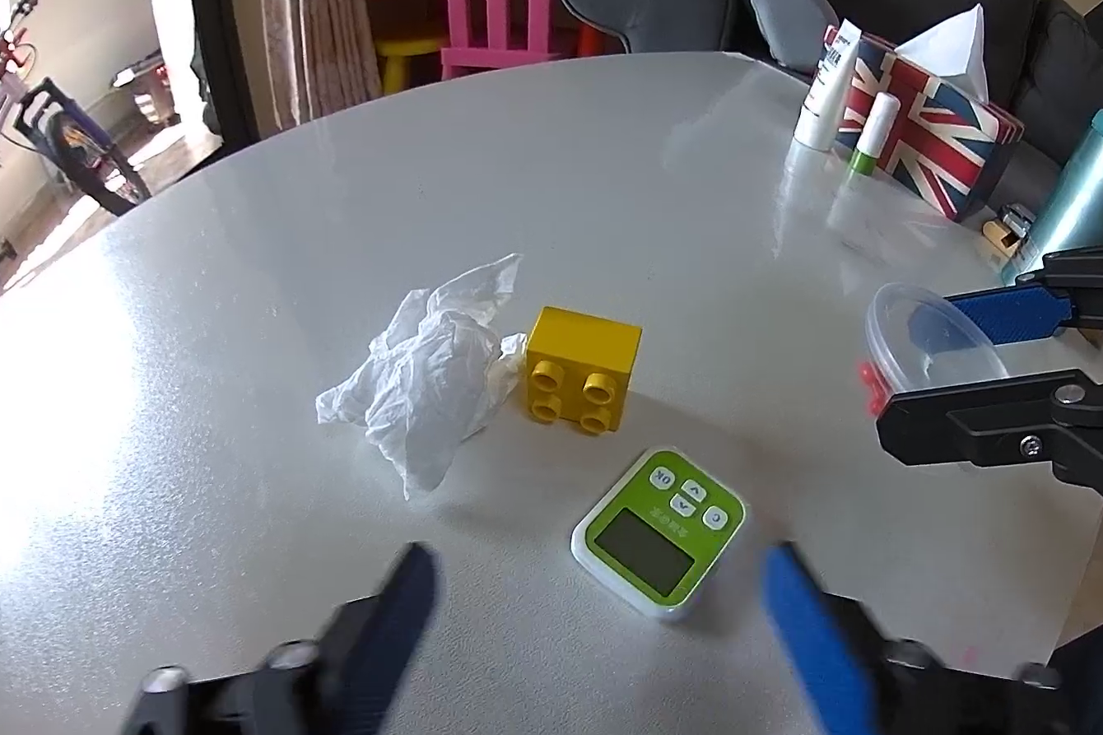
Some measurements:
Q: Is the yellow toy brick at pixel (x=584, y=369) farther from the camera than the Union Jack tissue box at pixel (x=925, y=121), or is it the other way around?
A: the Union Jack tissue box
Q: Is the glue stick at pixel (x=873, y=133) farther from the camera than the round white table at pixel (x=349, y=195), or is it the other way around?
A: the glue stick
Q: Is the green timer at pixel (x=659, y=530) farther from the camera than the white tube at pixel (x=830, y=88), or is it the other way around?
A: the white tube
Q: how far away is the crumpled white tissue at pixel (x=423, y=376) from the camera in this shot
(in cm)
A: 13.4 centimetres
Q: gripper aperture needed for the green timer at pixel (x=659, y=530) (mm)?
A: 38 millimetres
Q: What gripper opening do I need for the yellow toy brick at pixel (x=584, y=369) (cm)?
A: 3.1 centimetres
